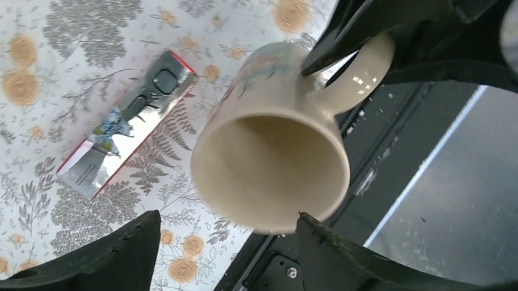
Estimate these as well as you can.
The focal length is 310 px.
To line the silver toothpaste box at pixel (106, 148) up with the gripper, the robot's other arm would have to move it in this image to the right.
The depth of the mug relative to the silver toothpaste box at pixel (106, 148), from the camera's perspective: closer.
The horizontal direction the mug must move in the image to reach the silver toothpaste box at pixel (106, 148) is left.
